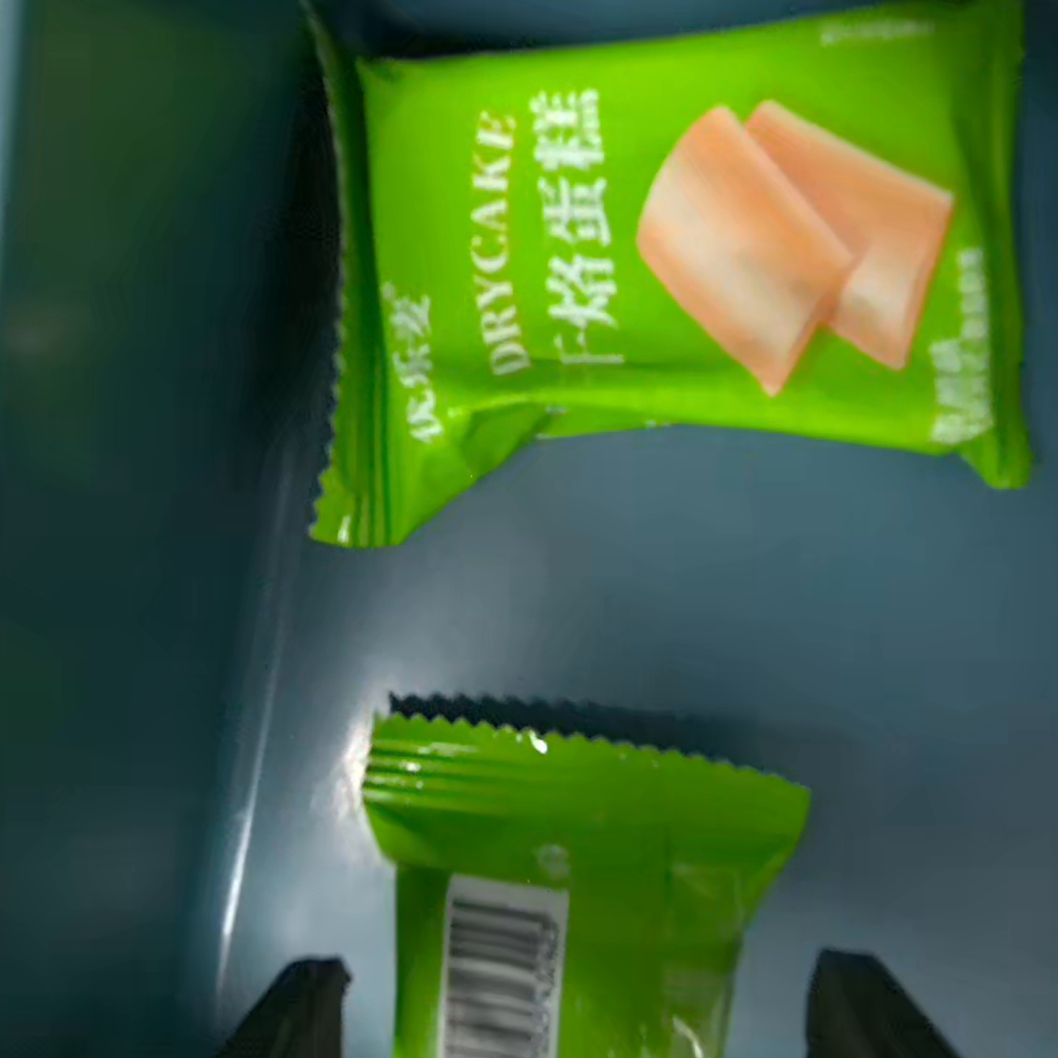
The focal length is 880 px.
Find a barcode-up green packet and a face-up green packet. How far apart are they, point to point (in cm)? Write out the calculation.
Barcode-up green packet: at (557, 1002), depth ≈ 10.5 cm
Face-up green packet: at (681, 241), depth ≈ 9.2 cm
Gap in the image plane ≈ 8.2 cm
Depth gap = 10.5 − 9.2 = 1.3 cm
Total distance = √(gap in the image plane² + depth gap²) = √(8.2² + 1.3²) = 8.3 cm
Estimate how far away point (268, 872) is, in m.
0.119
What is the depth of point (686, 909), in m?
0.104
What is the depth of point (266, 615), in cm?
11.4
